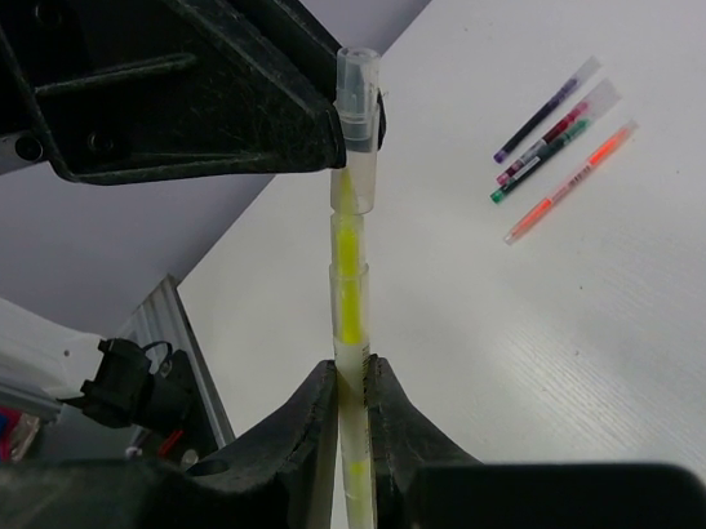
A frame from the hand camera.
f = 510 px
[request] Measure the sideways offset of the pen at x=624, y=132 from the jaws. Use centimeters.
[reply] Right by 23.5 centimeters
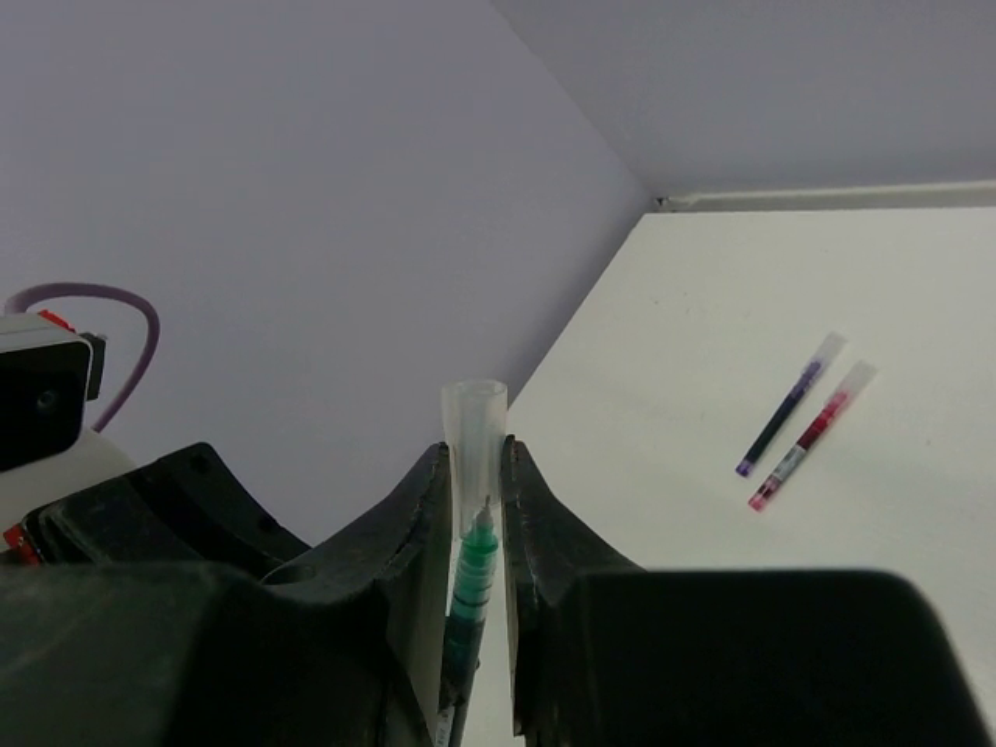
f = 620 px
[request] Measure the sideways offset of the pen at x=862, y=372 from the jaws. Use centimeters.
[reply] Right by 28.4 centimeters
